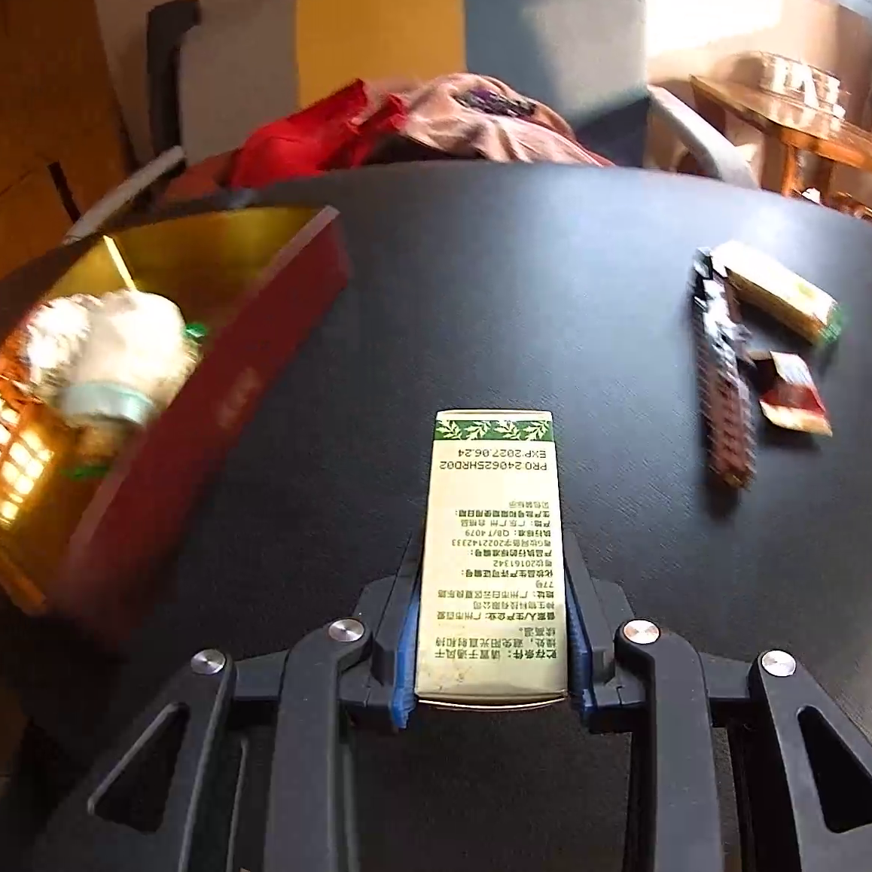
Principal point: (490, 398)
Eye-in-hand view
[request] in camera coordinates (x right, y down, z forward), what is the position of the brown brick strip? use cm.
[reply] (11.1, -1.8, 20.1)
